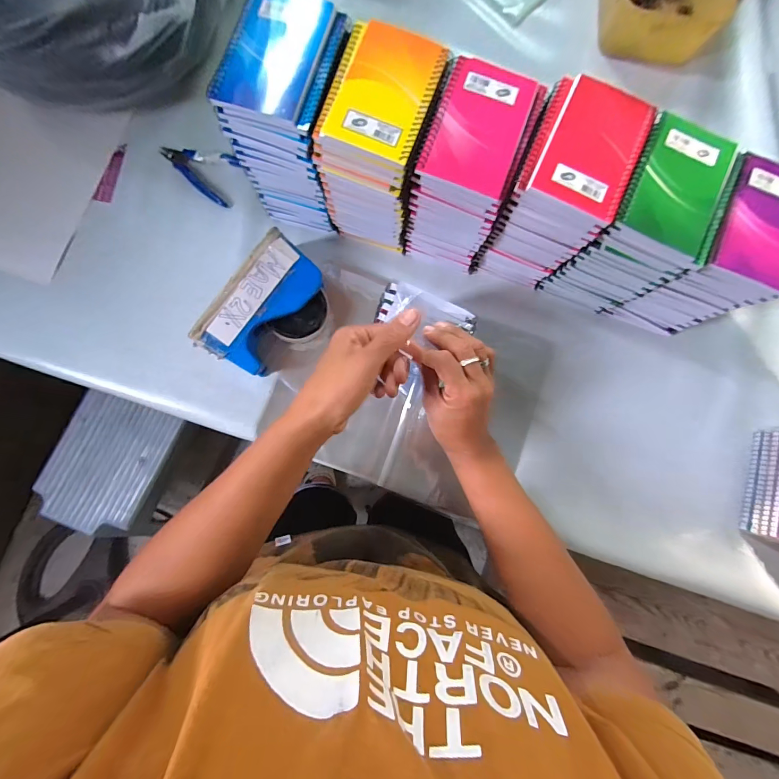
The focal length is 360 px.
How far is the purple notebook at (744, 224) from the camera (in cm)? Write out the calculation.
Opposite edges: (778, 163), (743, 277)
Real span ≈ 11.7 cm
Span in pixels = √((778 - 743)² + (277 - 163)²) = 119 px
Depth = focal length · real span / span in pixels = 360 · 11.7 / 119 = 35.4 cm
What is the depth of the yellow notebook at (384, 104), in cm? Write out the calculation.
Opposite edges: (412, 32), (359, 162)
Real span ≈ 13.0 cm
Span in pixels = √((412 - 359)² + (162 - 32)²) = 140 px
Depth = focal length · real span / span in pixels = 360 · 13.0 / 140 = 33.4 cm
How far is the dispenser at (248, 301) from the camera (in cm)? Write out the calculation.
Opposite edges: (302, 254), (219, 358)
Real span ≈ 16.3 cm
Span in pixels = √((302 - 219)² + (358 - 254)²) = 133 px
Depth = focal length · real span / span in pixels = 360 · 16.3 / 133 = 44.1 cm
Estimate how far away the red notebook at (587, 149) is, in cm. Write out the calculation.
Opposite edges: (614, 86), (564, 203)
Real span ≈ 12.0 cm
Span in pixels = √((614 - 564)² + (203 - 86)²) = 127 px
Depth = focal length · real span / span in pixels = 360 · 12.0 / 127 = 34.0 cm
